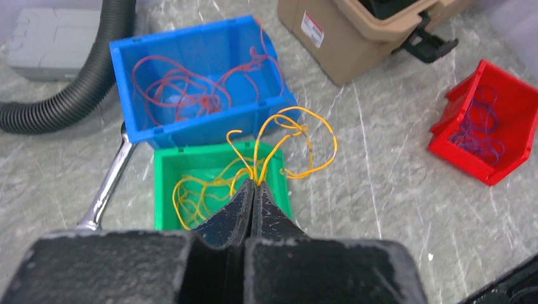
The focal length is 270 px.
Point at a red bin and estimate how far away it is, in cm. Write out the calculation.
Position in the image: (514, 106)
Edges: (462, 170), (515, 77)
Size in pixels = √((515 − 462)² + (170 − 77)²) = 107 px
Physical size ≈ 18.5 cm
Depth = focal length × physical size ÷ size in pixels = 270 × 18.5 ÷ 107 = 46.7 cm
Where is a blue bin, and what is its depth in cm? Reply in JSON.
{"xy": [208, 47], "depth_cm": 42.4}
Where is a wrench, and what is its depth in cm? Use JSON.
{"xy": [90, 221], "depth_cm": 39.1}
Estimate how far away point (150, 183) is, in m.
0.423
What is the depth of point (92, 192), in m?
0.411
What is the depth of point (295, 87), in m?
0.503
